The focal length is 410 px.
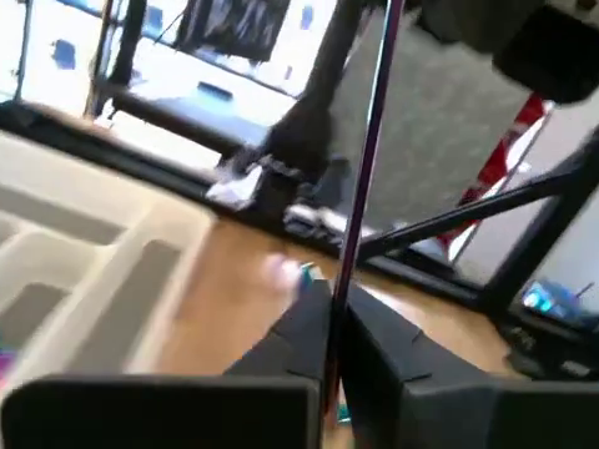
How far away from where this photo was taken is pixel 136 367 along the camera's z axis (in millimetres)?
239

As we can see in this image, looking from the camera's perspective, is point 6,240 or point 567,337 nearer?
point 6,240

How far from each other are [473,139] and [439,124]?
0.631ft

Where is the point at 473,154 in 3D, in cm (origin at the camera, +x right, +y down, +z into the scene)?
(91.3, -37.1, 215.4)

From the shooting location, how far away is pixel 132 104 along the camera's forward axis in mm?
918

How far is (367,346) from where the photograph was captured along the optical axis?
70mm

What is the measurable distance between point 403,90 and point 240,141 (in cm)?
142.4

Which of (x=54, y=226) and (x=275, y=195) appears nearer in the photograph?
(x=54, y=226)

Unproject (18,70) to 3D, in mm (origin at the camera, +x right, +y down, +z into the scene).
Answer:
(-1922, -1053, 2671)

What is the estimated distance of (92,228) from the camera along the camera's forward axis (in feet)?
1.28

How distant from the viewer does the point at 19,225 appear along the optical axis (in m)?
0.29

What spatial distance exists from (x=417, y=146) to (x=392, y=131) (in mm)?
156

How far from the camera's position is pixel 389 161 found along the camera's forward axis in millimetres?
2216

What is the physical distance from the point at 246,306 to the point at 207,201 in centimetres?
18.4

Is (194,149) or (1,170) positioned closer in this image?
(1,170)

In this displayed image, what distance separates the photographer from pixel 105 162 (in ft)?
1.66

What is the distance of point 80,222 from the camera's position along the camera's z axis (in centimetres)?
39.2
